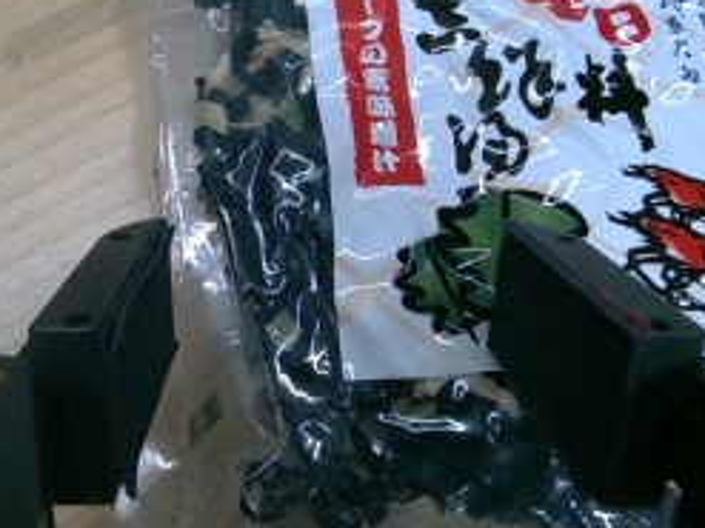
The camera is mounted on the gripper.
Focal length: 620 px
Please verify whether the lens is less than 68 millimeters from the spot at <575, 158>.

no

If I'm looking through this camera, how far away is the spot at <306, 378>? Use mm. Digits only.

91

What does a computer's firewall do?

A firewall monitors network traffic and blocks connections that aren't allowed.

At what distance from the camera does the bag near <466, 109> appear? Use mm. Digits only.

103

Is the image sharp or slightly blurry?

The image is slightly blurry and grainy.

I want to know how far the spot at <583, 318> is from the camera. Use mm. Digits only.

79

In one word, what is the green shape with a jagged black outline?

Leaf

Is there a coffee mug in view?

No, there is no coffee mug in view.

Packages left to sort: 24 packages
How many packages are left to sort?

There are 24 packages left to sort.

